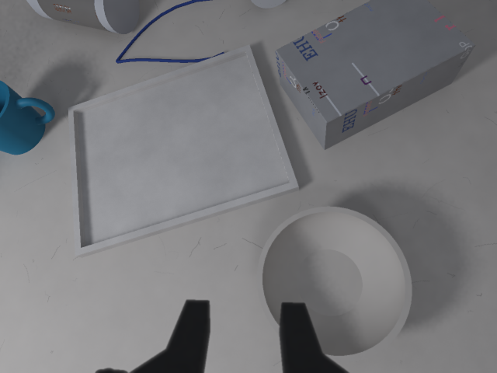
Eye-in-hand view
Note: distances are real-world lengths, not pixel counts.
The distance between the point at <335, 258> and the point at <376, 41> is 21.4 centimetres.
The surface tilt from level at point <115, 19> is 90°.
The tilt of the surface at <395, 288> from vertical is 32°.
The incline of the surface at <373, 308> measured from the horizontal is 40°.
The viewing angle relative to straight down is 23°.
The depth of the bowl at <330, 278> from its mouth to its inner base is 3.4 centimetres.
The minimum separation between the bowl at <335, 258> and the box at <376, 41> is 7.4 centimetres.
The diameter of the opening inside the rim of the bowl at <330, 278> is 11.4 centimetres.
